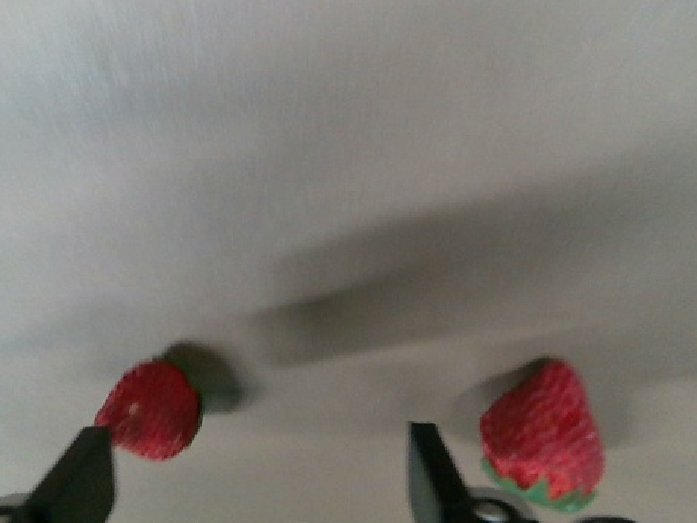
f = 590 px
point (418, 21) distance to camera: 13.7 cm
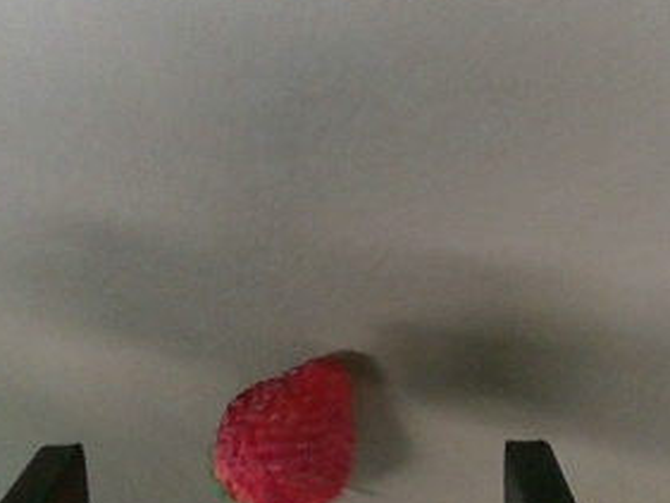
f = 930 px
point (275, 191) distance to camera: 20.0 cm
